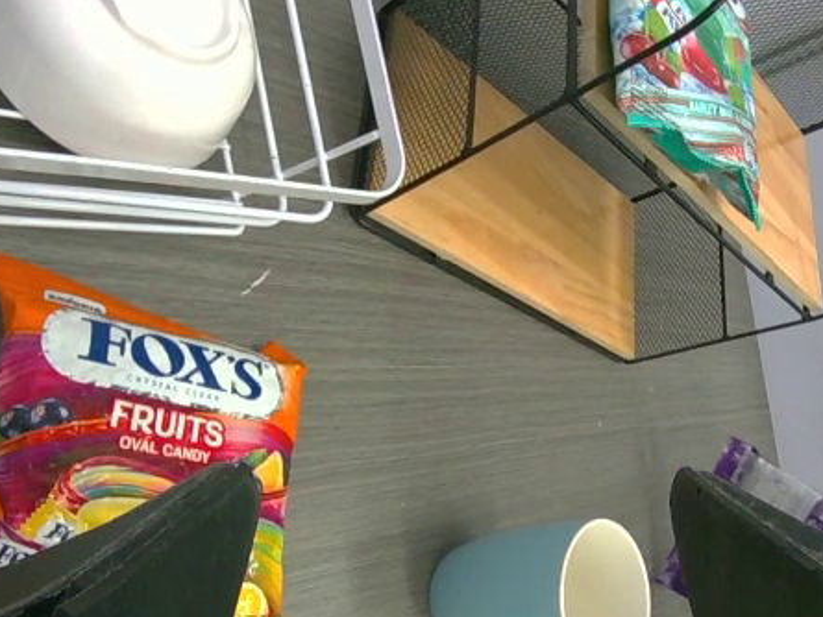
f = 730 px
- the white bowl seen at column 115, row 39 left-right offset from the gripper axis (cm): left by 12.5
- the orange-red candy bag seen at column 115, row 399 lateral side vs the fingertips: left
- forward gap from the jaw tips along the approach axis to the orange-red candy bag seen at column 115, row 399 (cm): 9.0
- forward gap from the jaw tips along the approach axis to the white bowl (cm): 18.0
